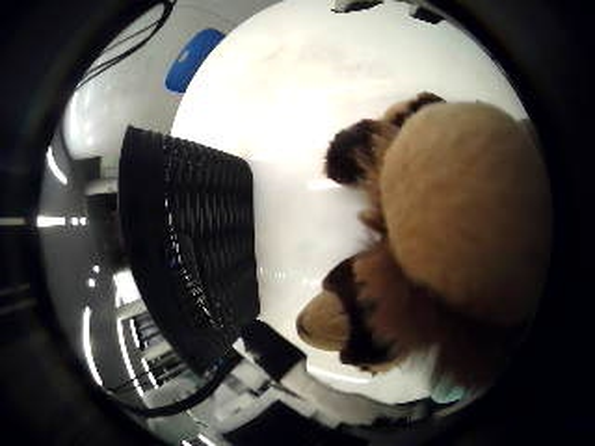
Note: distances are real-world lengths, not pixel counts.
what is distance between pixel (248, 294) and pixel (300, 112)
My estimate is 22.6 cm.
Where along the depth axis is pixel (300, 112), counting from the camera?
It's 12.4 cm away.
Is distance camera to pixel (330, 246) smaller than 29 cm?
yes
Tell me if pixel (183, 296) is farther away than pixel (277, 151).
no
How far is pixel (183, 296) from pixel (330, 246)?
I'd say 13.7 cm.
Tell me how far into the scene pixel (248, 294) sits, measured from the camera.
Roughly 16.5 cm.
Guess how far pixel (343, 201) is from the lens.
The depth is 12.0 cm.
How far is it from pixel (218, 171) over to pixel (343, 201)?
That's roughly 11.7 cm.
